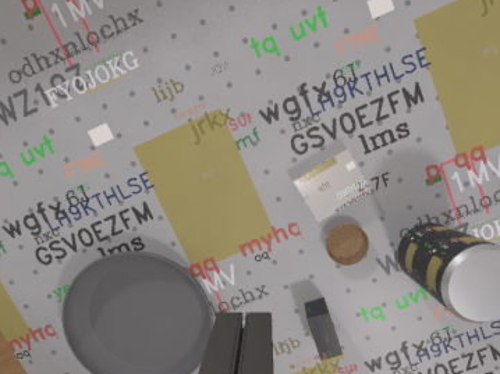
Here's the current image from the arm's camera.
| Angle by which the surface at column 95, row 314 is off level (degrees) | 2 |
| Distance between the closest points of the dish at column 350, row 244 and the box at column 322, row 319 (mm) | 50 |
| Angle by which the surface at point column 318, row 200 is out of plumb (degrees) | 90 |
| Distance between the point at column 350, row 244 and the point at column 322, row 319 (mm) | 95 |
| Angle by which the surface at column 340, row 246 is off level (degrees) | 0 |
